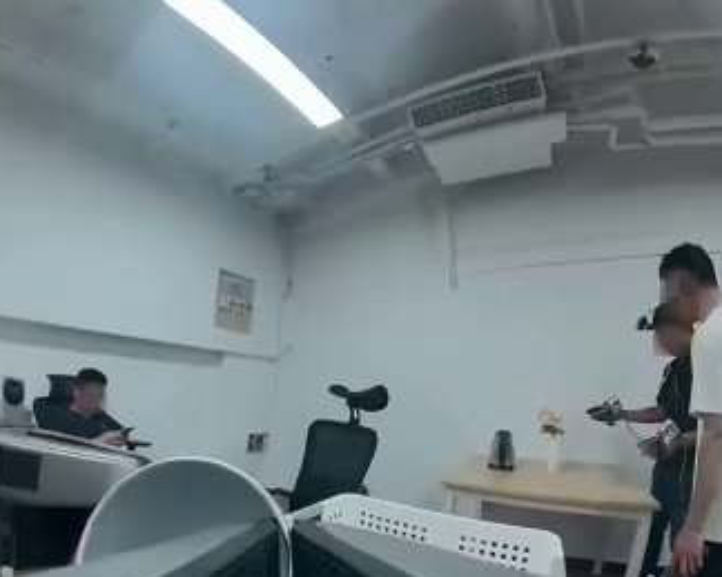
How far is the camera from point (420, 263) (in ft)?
9.965

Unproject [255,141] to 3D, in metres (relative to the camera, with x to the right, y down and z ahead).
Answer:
(-0.867, -1.311, 2.810)

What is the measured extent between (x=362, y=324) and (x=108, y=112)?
2.860 meters

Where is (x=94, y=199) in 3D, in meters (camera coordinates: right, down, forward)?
(-1.938, -0.776, 2.065)

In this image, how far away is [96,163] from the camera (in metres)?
2.103

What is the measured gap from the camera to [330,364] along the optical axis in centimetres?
322.2

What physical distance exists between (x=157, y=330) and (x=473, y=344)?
2.529 m

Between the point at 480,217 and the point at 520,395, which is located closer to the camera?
the point at 520,395

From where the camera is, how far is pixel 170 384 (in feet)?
7.991

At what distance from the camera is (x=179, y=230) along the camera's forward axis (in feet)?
8.922

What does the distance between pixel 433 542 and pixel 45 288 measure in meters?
2.560

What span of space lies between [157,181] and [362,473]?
279.0 centimetres

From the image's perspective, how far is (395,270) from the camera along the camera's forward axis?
10.331 feet

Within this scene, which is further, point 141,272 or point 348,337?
point 348,337

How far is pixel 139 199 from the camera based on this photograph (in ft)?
7.877

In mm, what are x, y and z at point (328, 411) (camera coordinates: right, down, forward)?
(-287, 1171, 3073)

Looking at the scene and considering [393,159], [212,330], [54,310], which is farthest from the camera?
[393,159]

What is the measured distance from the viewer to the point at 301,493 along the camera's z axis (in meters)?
1.451

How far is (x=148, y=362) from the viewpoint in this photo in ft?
7.543

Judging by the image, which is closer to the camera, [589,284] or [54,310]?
[54,310]

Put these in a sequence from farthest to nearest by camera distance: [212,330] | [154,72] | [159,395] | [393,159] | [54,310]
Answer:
[393,159] → [212,330] → [159,395] → [154,72] → [54,310]

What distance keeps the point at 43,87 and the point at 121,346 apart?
2133 mm

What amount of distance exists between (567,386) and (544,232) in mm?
1150
